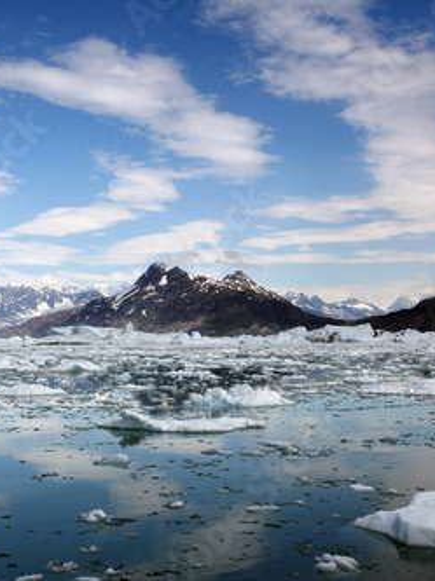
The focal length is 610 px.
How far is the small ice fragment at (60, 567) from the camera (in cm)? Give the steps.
Edge pixels: (45, 567), (77, 567)
True size ≈ 37.2 cm
Size in the image = 77 − 45 = 32 px
Depth = focal length × true size ÷ size in the image = 610 × 37.2 ÷ 32 = 709.1 cm
